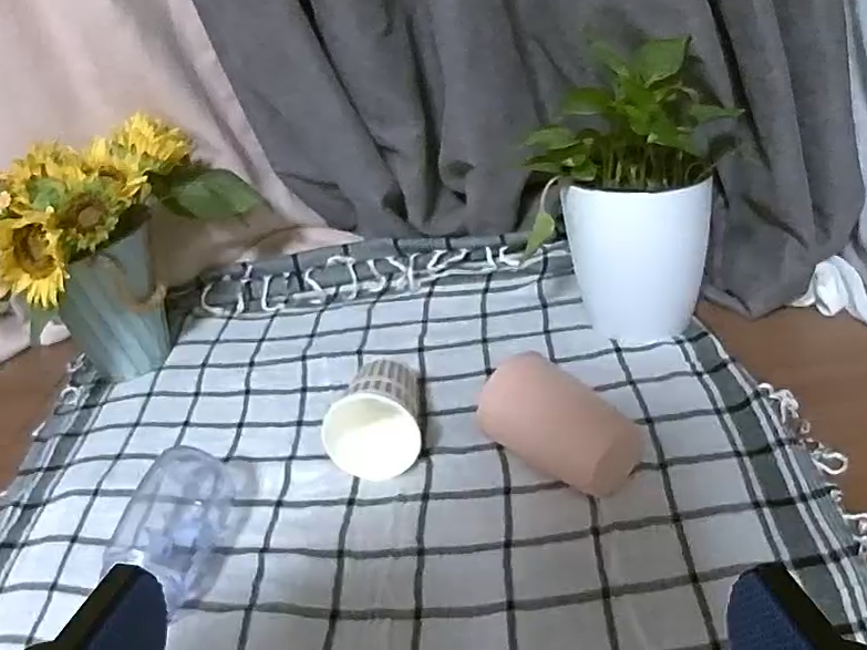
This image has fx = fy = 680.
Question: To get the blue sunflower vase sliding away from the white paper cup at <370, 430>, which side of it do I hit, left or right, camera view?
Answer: right

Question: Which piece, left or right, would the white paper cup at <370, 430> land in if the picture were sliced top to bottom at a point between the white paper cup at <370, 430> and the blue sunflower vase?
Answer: right

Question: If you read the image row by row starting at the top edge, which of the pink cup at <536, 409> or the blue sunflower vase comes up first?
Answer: the blue sunflower vase

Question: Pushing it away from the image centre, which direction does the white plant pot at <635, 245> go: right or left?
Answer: right

